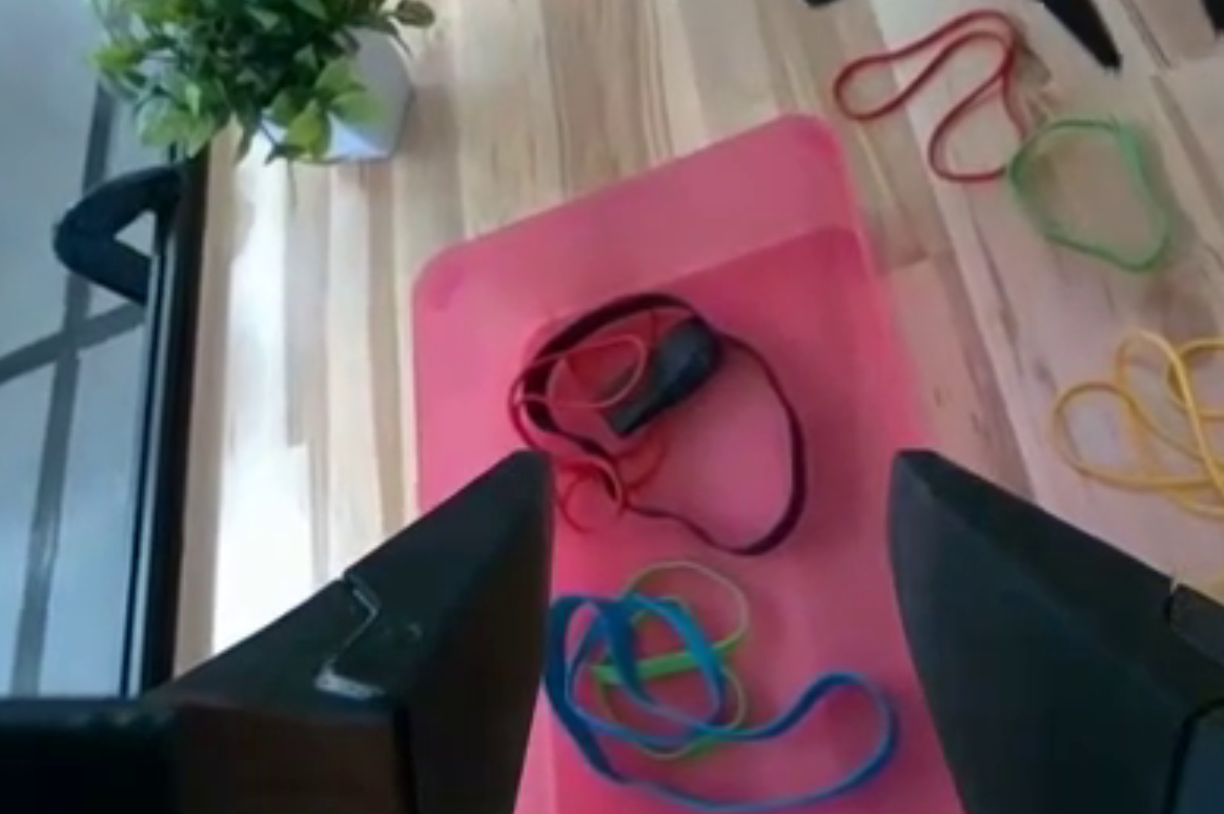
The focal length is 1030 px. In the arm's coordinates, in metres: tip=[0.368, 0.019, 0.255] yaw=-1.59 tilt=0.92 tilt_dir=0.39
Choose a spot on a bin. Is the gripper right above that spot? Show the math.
Bin: at (484, 304)
Going straight down, the gripper lands at: (1072, 726)
Gap right in the picture ≈ -0.209 m
Gap up in the picture ≈ 0.182 m
Picture right, in the arm's axes = (cos(yaw), sin(yaw)) = (cos(-1.59), sin(-1.59)) = (-0.019, -1.000)
Picture up, in the arm's axes = (-sin(yaw), cos(yaw)) = (1.000, -0.019)
Move = gap right · picture right + gap up · picture up = -0.209 · (-0.019, -1.000) + 0.182 · (1.000, -0.019) = (0.186, 0.206) m
Goal = tip + move = (0.368, 0.019) + (0.186, 0.206) = (0.554, 0.225) m
Distance to move = √(0.186² + 0.206²) = 0.278 m
Lined up (within 0.02 m)? 0.278 ≥ 0.02, so no
